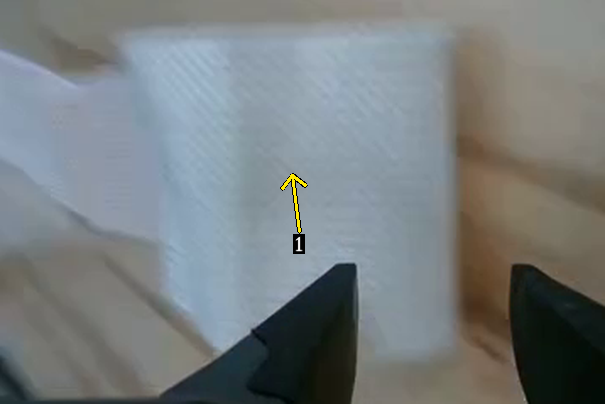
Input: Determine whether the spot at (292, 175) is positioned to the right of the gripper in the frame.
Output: no
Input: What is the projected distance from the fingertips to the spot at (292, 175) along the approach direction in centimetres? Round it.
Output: 4
